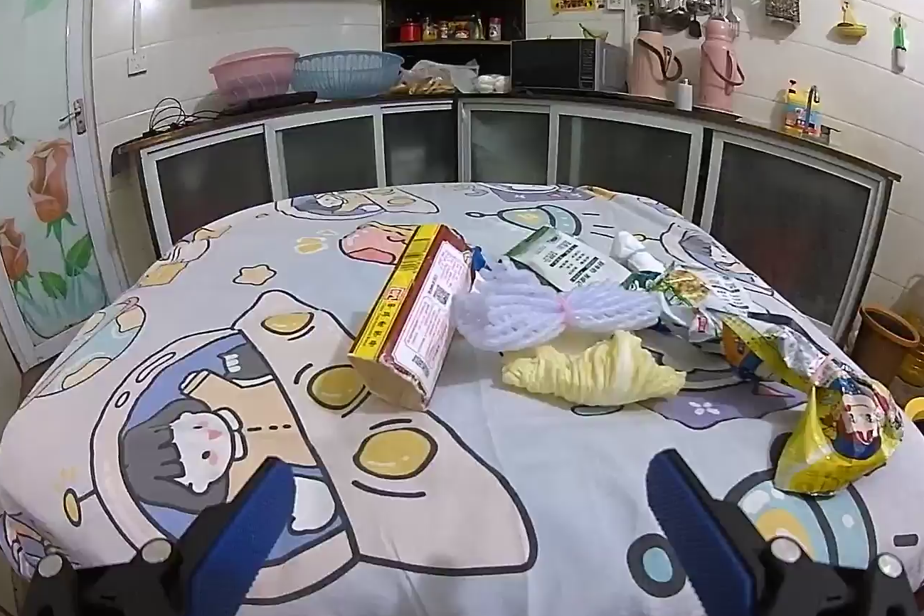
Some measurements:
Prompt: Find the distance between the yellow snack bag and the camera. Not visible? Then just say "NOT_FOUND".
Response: About 19.5 cm

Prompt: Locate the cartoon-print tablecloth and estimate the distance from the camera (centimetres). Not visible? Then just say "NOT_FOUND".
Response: x=484, y=492, 21.1 cm

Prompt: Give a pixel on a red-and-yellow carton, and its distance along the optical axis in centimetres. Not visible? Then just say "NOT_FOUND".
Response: x=415, y=315, 26.4 cm

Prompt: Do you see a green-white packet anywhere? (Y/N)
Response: Y

